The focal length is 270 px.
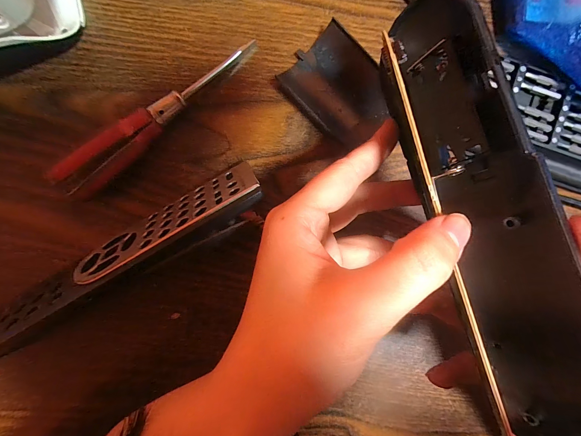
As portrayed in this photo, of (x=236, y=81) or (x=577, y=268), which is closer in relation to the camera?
(x=577, y=268)

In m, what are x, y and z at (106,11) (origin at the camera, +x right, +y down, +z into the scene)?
(-0.114, -0.128, 0.166)

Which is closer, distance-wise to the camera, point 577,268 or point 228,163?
point 577,268

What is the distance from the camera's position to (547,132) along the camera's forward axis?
17.2 centimetres

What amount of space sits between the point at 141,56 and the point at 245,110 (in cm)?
7.2

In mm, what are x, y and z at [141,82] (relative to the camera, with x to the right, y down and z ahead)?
(-93, -85, 168)

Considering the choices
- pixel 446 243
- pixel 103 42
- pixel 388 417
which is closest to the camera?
pixel 446 243

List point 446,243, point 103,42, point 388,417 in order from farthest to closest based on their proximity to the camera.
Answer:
point 388,417 → point 103,42 → point 446,243

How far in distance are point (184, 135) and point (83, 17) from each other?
0.09m

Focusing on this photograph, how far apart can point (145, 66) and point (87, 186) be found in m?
0.08

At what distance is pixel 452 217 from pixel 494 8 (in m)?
0.18

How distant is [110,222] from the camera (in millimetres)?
166

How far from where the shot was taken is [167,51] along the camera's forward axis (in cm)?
16.9

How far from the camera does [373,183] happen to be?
0.14m

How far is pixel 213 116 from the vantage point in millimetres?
171

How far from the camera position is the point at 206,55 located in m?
0.17

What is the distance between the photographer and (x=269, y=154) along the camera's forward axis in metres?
0.18

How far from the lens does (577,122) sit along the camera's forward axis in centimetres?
17.2

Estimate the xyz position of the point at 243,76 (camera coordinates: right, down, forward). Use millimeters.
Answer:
(-30, -91, 172)

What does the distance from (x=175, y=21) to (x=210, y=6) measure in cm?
2.4

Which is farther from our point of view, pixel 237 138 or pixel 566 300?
pixel 237 138

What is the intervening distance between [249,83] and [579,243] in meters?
0.18

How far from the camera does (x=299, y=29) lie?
17.4cm
